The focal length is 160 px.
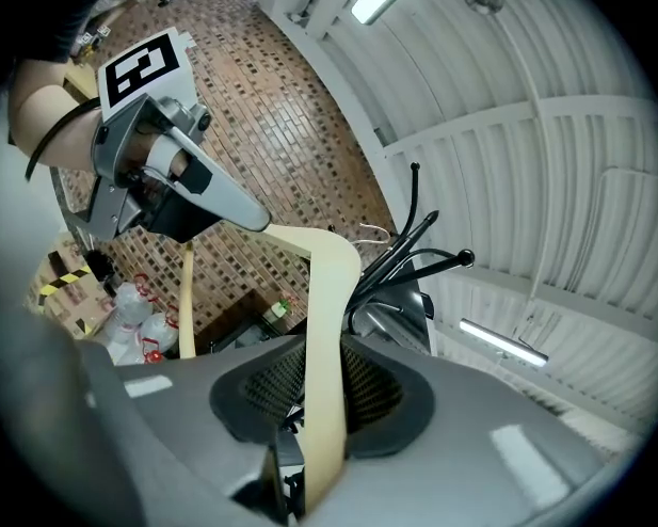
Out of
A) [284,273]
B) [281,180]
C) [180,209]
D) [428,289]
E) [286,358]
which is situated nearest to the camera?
[286,358]

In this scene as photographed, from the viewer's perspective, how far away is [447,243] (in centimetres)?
160.3

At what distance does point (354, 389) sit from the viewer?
0.088m

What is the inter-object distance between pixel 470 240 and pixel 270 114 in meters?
2.079

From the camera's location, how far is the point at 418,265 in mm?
1864

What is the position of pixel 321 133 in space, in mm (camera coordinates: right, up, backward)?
(-55, 1008, -1046)

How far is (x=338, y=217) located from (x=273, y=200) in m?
0.523

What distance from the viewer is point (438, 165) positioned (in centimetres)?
113.7

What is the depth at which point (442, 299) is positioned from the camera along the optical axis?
2.192 metres

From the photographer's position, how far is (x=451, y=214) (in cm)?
134.6

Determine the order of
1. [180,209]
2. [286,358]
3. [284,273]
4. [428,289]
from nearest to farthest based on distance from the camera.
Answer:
[286,358] → [180,209] → [284,273] → [428,289]

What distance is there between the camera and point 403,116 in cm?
104.1

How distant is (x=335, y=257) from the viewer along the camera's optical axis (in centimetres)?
14.9

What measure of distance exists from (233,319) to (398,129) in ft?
7.142

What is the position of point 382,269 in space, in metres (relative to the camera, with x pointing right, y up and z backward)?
(0.117, -0.013, -0.344)

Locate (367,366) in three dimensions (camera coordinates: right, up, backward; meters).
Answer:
(0.021, -0.056, -0.078)

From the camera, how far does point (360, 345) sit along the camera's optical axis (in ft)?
0.307

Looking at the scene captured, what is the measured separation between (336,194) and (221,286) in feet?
3.629

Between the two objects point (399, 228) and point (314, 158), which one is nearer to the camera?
point (314, 158)

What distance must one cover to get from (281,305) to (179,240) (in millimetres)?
1068

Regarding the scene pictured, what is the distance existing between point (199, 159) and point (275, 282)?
116.1 centimetres

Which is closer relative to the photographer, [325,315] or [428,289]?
[325,315]
